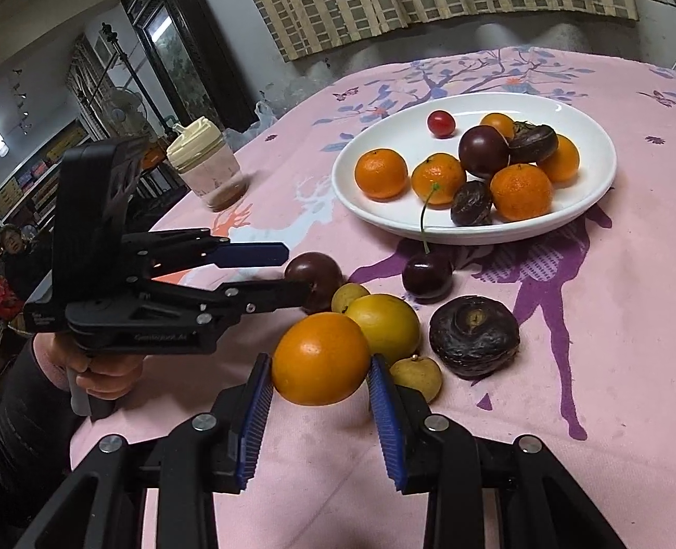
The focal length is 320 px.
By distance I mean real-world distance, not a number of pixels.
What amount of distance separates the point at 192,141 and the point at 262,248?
0.237m

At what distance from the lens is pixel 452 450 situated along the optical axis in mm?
66

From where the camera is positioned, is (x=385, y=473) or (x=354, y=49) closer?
(x=385, y=473)

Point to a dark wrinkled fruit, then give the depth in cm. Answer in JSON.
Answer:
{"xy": [474, 336], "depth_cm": 13.6}

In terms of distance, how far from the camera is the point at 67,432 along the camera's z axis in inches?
7.78

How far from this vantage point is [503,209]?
185mm

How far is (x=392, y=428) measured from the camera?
0.079 metres

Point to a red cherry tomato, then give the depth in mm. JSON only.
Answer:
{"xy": [440, 123], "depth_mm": 302}

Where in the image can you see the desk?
[632,343]

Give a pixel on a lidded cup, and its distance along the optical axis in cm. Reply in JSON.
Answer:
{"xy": [208, 168], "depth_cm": 38.0}

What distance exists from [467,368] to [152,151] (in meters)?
2.957

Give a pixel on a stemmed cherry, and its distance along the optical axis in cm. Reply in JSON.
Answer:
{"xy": [426, 274], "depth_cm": 17.6}

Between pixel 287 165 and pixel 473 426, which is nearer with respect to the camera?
pixel 473 426

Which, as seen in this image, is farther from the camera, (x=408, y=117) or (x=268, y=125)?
(x=268, y=125)

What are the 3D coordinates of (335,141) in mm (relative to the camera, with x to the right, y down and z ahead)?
(-2, -191, 433)

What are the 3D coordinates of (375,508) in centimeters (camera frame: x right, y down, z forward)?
(1.8, 10.2, 11.2)

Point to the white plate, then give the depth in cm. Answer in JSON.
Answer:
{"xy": [579, 208], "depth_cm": 14.3}

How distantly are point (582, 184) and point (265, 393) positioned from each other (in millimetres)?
255

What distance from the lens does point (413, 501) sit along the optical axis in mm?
110

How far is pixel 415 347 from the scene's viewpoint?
0.153 meters

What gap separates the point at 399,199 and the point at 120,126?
2628 mm

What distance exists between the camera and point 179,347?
0.134 m

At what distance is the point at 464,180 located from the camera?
0.713ft
